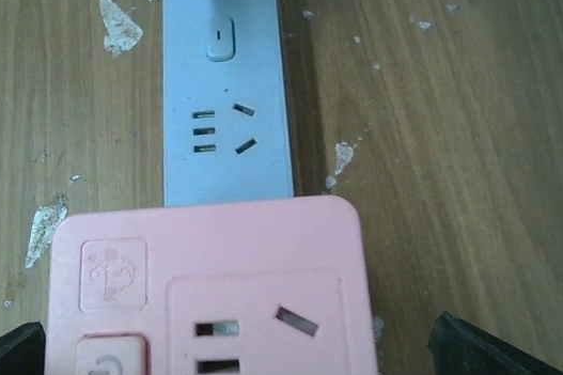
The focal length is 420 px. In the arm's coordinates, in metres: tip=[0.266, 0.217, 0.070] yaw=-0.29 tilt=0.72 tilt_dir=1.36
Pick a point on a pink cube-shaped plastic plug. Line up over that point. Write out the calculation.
Pink cube-shaped plastic plug: pixel (219, 328)
Spot straight below the gripper: (244, 345)
Gap right in the image ≈ -0.003 m
Gap up in the image ≈ 0.004 m
Image right, in the arm's axes = (cos(yaw), sin(yaw)) = (cos(-0.29), sin(-0.29)) = (0.958, -0.286)
Image up, in the arm's axes = (-sin(yaw), cos(yaw)) = (0.286, 0.958)
Move = gap right · image right + gap up · image up = -0.003 · (0.958, -0.286) + 0.004 · (0.286, 0.958) = (-0.002, 0.005) m
Goal = tip + move = (0.266, 0.217) + (-0.002, 0.005) = (0.264, 0.222) m
Length of the move = √((-0.002)² + 0.005²) = 0.005 m
Lined up to begin with (within 0.02 m)? 0.005 < 0.02, so yes
